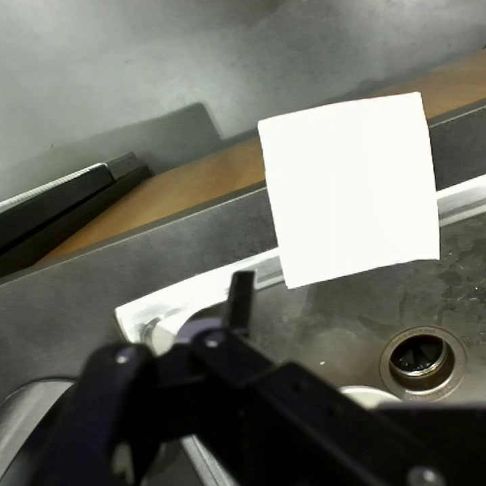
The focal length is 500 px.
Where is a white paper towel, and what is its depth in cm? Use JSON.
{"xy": [346, 149], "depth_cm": 42.5}
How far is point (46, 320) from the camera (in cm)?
47.7
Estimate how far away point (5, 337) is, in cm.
48.2
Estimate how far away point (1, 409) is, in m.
0.486
